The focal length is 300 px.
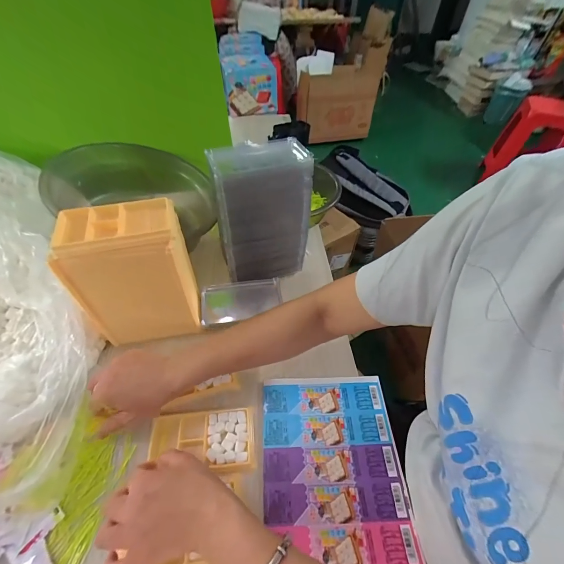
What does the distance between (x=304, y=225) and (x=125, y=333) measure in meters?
0.331

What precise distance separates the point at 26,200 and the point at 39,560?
547 millimetres

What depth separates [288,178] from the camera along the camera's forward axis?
42.5cm

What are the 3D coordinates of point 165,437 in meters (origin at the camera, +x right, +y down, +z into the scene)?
(-0.152, 0.204, 0.392)

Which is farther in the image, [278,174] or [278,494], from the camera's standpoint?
[278,174]

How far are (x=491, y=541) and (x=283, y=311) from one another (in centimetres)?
27.4

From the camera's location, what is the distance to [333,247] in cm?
119.4

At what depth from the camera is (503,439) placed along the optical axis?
0.226 metres

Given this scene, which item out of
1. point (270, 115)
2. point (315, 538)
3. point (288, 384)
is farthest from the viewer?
point (270, 115)

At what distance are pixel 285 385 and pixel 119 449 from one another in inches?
9.14

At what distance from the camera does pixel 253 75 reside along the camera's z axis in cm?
99.2

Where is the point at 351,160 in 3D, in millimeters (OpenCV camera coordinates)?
(343, -599, 1479)

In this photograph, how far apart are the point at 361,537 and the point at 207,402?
0.811ft

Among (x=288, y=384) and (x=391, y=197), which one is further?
(x=391, y=197)

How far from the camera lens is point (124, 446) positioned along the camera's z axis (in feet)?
1.281

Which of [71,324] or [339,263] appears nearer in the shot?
[71,324]

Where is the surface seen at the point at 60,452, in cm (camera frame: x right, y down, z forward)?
(-25.8, 19.9, 34.9)

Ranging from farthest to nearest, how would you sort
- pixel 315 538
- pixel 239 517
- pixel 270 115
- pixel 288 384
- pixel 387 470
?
1. pixel 270 115
2. pixel 288 384
3. pixel 387 470
4. pixel 315 538
5. pixel 239 517

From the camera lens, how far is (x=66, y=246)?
0.328 meters

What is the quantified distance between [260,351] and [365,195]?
3.733 feet

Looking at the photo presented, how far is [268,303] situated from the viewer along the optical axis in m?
0.584

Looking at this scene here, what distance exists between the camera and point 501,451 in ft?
0.750

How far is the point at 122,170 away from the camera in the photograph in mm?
655
